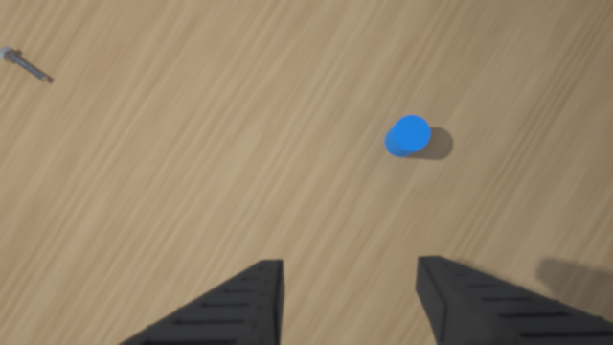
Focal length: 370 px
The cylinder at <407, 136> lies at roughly 0.194 meters from the camera.
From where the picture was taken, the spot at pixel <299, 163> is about 0.229 meters away.
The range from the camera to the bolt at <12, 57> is 0.238 meters.
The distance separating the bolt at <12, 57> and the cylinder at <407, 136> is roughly 0.255 meters.
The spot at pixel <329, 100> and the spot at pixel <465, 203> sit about 0.104 meters from each other.
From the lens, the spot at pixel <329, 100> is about 0.230 meters away.
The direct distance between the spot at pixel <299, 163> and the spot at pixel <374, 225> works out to 0.060 meters.
